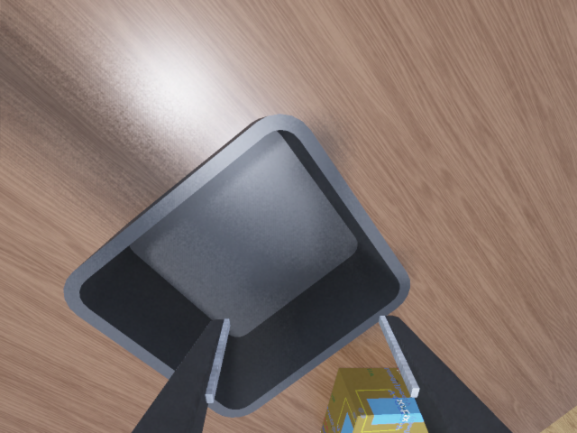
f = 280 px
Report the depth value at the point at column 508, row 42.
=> 22.8 centimetres
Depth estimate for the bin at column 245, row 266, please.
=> 24.9 centimetres
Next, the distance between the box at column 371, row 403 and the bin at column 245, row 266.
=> 18.8 centimetres
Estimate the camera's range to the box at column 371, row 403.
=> 27.4 centimetres
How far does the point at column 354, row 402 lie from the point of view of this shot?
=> 27.2 centimetres
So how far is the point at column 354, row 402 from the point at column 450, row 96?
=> 29.7 centimetres
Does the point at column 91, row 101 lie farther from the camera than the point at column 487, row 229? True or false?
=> false
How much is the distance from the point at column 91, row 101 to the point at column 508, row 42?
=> 32.8 centimetres
